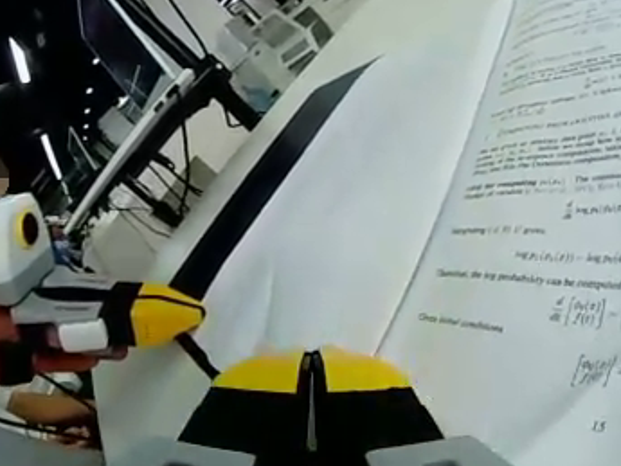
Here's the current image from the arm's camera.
1. Distance from camera to point x=278, y=238: does it exceed 20 in?
no
2. Checking: how far is point x=47, y=299 from my camera right now?
around 8.4 in
3. please estimate depth for point x=285, y=36
around 115.1 in
4. Along the viewing direction, how far away is point x=418, y=403?
around 3.2 in
5. How far off is point x=231, y=103 from whoever took this picture?
around 24.2 in
